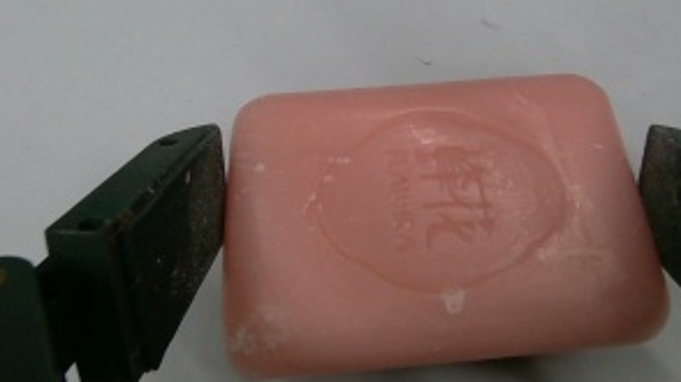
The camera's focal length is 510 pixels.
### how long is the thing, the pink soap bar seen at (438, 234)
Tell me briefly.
Roughly 6.8 centimeters at its longest.

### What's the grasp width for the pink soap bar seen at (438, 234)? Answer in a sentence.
That'd be about 4.4 centimeters.

